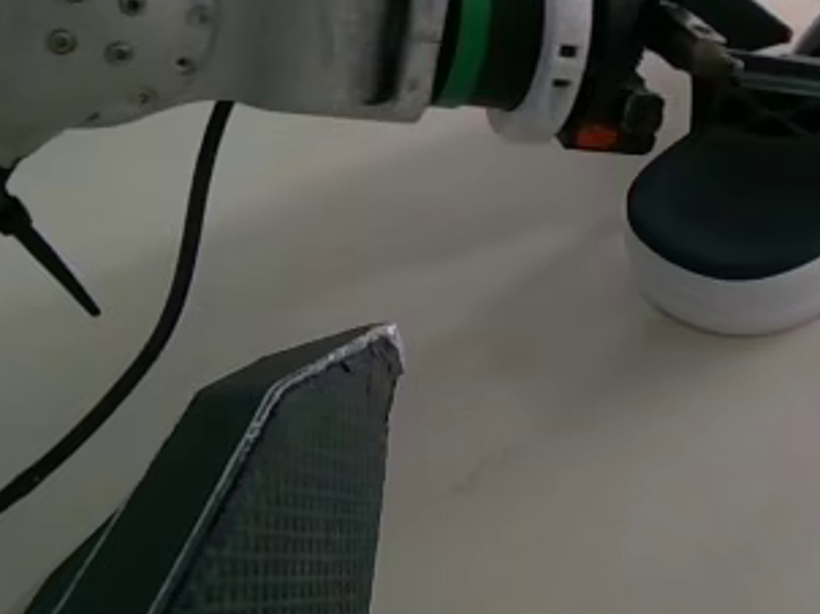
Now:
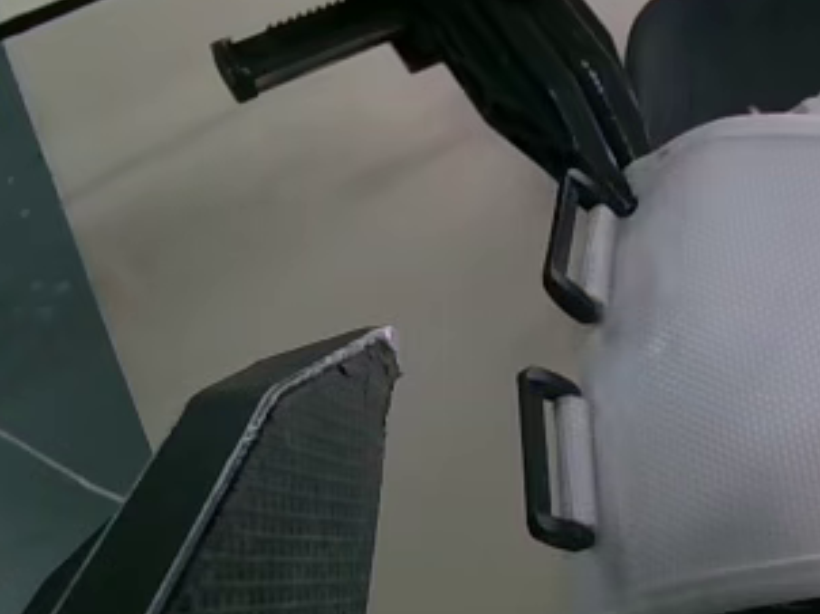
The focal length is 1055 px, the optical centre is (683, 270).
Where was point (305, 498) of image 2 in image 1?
on the gripper
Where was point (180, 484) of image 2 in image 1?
on the gripper
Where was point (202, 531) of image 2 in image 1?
on the gripper
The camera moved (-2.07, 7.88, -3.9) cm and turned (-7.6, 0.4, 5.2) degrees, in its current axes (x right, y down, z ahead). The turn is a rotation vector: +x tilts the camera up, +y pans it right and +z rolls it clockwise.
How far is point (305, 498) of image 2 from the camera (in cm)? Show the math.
Match in image 1: it moves with the camera, so can't triangulate
Depth by eye ≈ 7.9 cm
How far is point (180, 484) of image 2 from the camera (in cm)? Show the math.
Match in image 1: it moves with the camera, so can't triangulate
Depth by eye ≈ 6.9 cm
